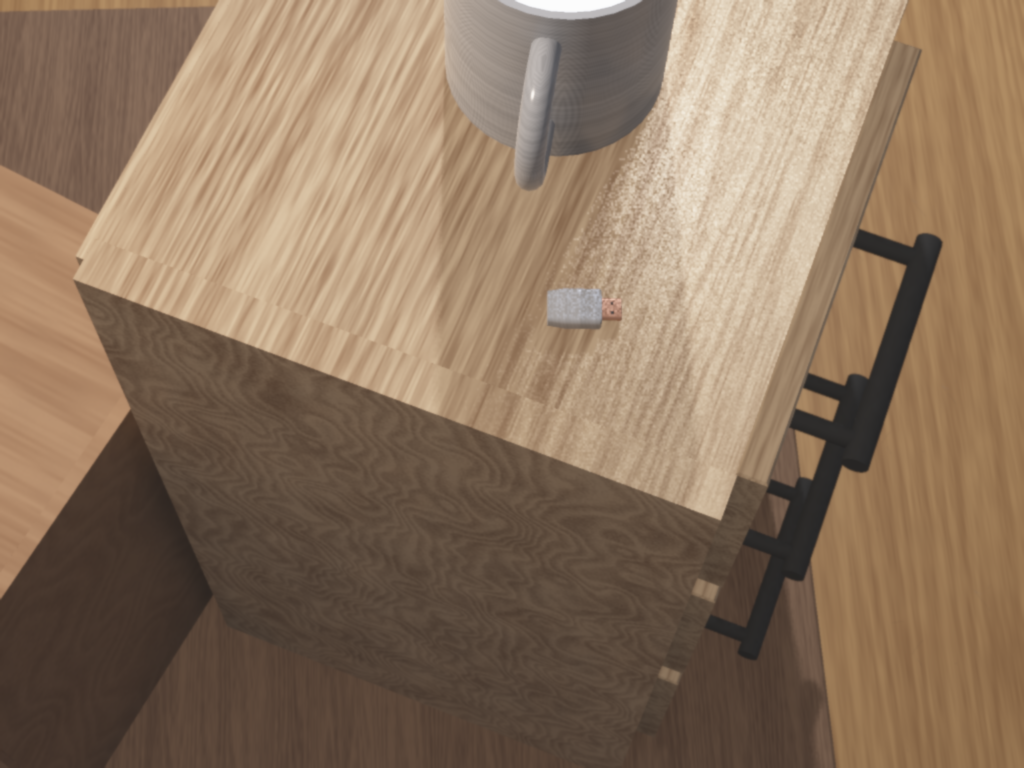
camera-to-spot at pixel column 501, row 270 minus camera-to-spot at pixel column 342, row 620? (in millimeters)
-274 millimeters
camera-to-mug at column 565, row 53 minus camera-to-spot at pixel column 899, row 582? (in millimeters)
-1119 millimeters
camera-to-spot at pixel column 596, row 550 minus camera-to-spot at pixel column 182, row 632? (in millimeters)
-336 millimeters
